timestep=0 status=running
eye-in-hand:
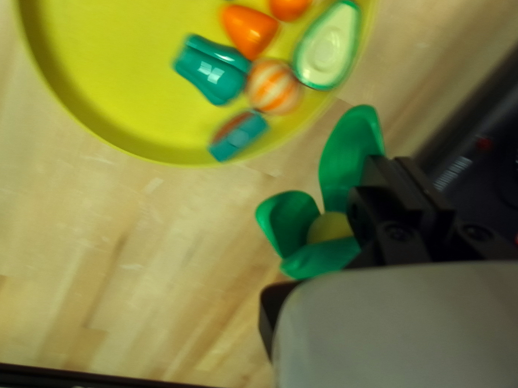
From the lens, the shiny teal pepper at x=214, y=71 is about 0.29 m away.
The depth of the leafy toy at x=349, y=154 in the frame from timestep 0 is 0.17 m.
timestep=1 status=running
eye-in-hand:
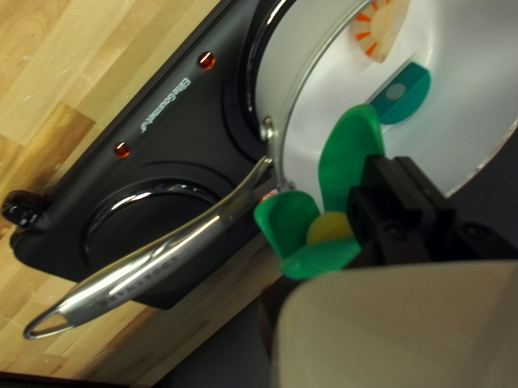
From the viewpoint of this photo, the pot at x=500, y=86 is 0.30 m away.
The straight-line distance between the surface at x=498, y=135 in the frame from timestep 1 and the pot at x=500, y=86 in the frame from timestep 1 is 0.04 m.
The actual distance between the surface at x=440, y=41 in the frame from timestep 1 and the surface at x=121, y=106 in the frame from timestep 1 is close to 0.27 m.
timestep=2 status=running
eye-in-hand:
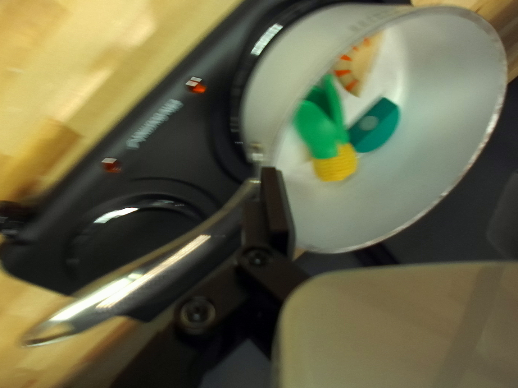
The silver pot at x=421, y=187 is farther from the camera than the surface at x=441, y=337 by 0.29 m.
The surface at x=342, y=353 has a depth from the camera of 0.07 m.
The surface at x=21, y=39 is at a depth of 0.28 m.
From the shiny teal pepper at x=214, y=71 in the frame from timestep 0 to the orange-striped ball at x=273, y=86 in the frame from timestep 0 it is 0.05 m.
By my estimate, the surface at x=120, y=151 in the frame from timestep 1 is 0.30 m from the camera.
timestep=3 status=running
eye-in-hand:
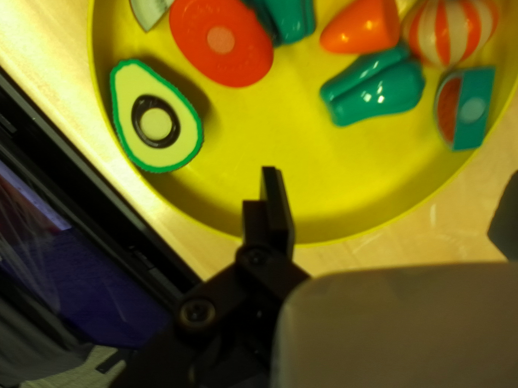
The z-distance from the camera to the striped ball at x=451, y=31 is 0.22 m.
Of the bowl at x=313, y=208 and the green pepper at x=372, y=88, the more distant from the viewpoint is the bowl.
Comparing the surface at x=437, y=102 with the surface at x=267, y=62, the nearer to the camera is the surface at x=267, y=62.
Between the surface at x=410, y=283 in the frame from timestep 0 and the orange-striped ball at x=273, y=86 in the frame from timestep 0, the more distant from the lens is the orange-striped ball at x=273, y=86 in the frame from timestep 0.
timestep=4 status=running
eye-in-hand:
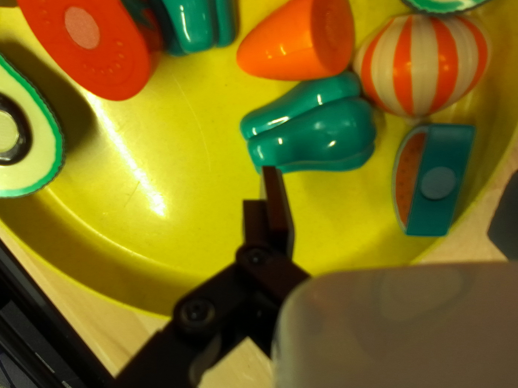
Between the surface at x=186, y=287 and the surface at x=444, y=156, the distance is 0.14 m.
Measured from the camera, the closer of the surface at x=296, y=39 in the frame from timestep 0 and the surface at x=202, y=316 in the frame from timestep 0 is the surface at x=296, y=39 in the frame from timestep 0.
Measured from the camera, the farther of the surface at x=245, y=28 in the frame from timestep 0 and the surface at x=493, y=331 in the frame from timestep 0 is the surface at x=245, y=28 in the frame from timestep 0.
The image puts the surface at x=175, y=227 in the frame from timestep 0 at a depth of 0.40 m.
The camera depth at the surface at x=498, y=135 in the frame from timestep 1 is 0.30 m.
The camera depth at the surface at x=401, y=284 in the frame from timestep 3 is 0.08 m.
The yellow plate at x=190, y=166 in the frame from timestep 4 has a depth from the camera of 0.19 m.
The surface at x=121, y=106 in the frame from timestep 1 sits 0.33 m from the camera.
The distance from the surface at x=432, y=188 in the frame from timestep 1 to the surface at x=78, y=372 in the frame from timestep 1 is 0.61 m.
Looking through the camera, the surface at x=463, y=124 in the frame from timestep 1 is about 0.32 m away.
